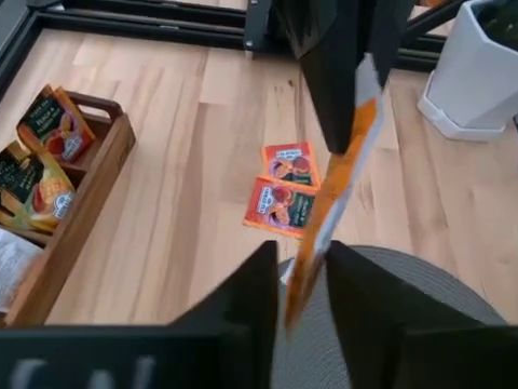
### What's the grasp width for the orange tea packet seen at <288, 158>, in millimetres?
64 millimetres or so.

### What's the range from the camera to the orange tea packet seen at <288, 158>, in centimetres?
It's roughly 44.4 centimetres from the lens.

